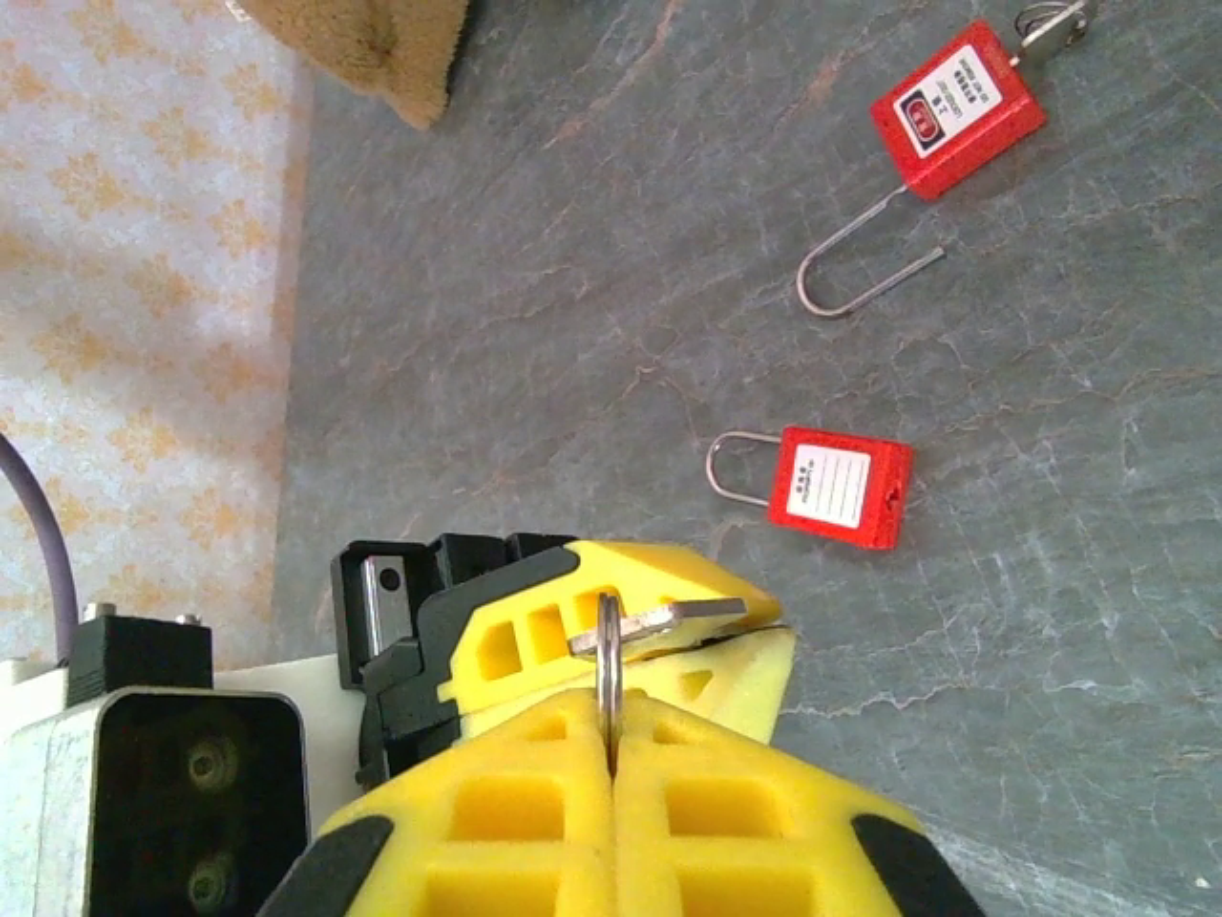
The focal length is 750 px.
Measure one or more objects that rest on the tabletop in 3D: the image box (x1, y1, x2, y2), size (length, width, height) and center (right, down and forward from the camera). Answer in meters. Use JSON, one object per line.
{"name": "red padlock", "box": [705, 426, 913, 550], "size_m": [0.063, 0.038, 0.021], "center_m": [0.082, 0.009, 0.288]}

